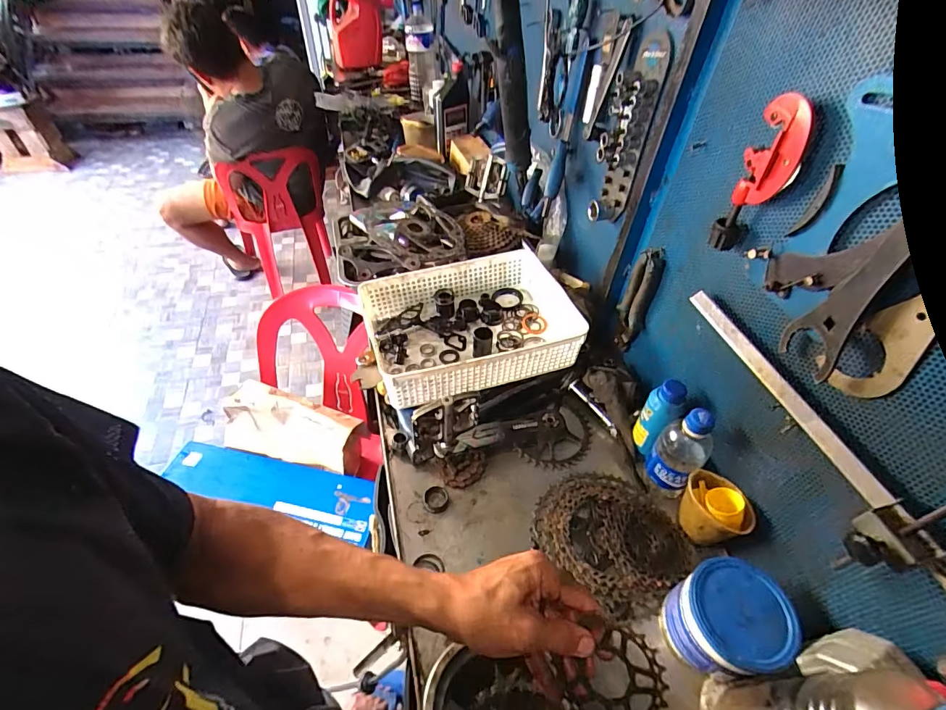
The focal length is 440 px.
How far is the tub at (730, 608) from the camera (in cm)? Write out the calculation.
Edges: (659, 620), (799, 620)
Real span across the line of sight ≈ 15.5 cm
Span in the image = 799 − 659 = 140 px
Depth = focal length × real span ÷ span in the image = 440 × 15.5 ÷ 140 = 48.7 cm
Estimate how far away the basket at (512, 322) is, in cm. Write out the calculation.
Edges: (373, 352), (574, 302)
Real span across the line of sight ≈ 35.7 cm
Span in the image = √((574 − 373)² + (352 − 302)²) = 207 px
Depth = focal length × real span ÷ span in the image = 440 × 35.7 ÷ 207 = 75.9 cm
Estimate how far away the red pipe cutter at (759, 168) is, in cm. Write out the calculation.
Edges: (796, 91), (727, 250)
Real span across the line of sight ≈ 17.2 cm
Span in the image = √((796 − 727)² + (250 − 91)²) = 173 px
Depth = focal length × real span ÷ span in the image = 440 × 17.2 ÷ 173 = 43.7 cm
